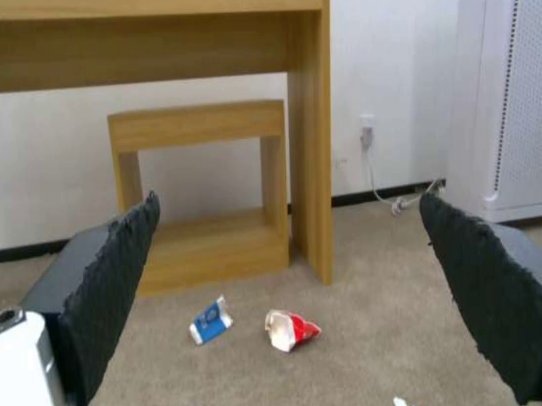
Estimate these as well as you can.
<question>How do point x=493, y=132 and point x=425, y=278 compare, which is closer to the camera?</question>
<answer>point x=425, y=278</answer>
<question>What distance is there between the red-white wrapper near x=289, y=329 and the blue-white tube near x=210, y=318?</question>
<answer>approximately 235 mm</answer>
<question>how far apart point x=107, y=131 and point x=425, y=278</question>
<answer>approximately 1409 mm</answer>
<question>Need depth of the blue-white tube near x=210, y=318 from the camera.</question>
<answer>approximately 905 mm</answer>
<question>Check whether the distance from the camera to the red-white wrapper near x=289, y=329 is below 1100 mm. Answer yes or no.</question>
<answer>yes</answer>
